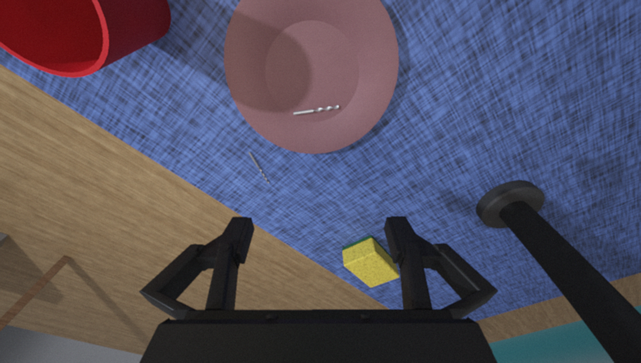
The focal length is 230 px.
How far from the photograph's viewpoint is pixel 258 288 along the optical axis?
7.286 feet

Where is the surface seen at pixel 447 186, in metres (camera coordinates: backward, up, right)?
(-0.350, -0.008, 0.196)

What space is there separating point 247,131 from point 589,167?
1.617ft

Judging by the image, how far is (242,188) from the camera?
344mm

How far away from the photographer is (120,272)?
2003 millimetres

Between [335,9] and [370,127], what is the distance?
12.2 cm

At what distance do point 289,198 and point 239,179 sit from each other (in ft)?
0.262

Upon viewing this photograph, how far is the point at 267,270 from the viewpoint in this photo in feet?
6.672

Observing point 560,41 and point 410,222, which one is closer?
point 560,41

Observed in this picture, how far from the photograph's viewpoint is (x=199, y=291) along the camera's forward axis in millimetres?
2231

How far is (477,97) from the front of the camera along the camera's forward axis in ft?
0.882

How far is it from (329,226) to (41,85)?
0.400 metres

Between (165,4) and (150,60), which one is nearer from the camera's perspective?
(165,4)

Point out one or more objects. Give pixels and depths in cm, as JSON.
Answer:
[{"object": "plate", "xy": [311, 69], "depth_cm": 24.3}, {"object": "sponge", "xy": [370, 262], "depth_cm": 40.0}, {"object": "cup", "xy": [78, 32], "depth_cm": 18.0}]

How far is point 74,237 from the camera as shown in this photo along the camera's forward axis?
1712 millimetres

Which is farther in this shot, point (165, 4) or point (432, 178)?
point (432, 178)

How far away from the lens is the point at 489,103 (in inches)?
10.77

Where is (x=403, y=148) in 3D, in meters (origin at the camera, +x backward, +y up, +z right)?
(-0.308, 0.045, 0.112)
